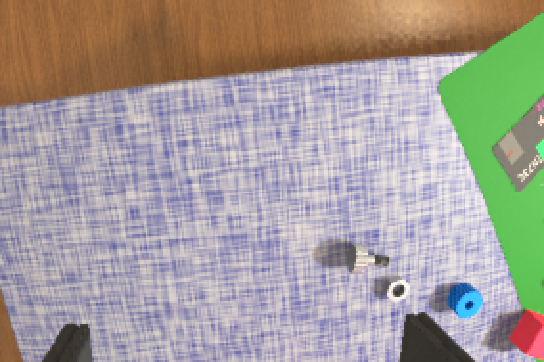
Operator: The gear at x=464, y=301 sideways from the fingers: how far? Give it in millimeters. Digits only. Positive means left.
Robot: -217
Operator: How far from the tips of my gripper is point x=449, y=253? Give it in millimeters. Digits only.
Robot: 355
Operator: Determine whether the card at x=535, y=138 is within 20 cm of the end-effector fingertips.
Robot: no
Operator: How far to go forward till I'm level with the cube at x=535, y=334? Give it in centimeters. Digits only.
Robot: 26
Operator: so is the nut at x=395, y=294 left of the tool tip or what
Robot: no
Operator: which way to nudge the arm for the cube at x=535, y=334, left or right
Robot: right
